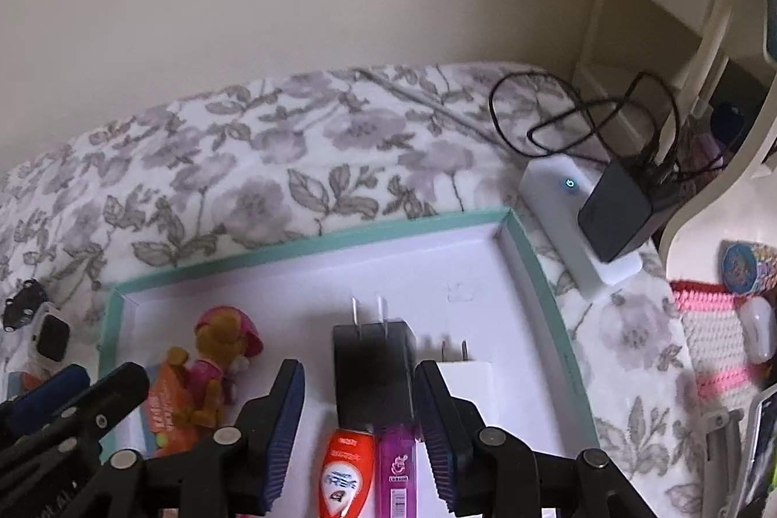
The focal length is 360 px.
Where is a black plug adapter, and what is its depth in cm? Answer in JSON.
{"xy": [376, 410], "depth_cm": 16.2}
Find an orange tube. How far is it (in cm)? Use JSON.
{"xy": [347, 472], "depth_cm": 15.9}
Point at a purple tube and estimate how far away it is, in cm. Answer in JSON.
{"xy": [395, 480], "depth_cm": 16.2}
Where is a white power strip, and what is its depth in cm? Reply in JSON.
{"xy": [556, 187], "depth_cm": 22.7}
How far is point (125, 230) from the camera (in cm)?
28.2
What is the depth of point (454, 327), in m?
0.21
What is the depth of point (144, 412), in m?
0.18
